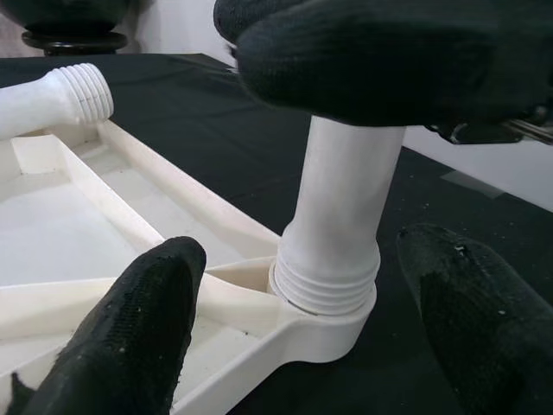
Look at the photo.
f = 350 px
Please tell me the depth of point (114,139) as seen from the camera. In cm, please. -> 32 centimeters
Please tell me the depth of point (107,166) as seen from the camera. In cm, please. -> 31 centimeters
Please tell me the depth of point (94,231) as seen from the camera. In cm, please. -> 24 centimeters
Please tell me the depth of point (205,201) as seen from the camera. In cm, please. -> 25 centimeters
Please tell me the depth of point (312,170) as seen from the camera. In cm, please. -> 13 centimeters
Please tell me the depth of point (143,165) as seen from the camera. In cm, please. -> 30 centimeters
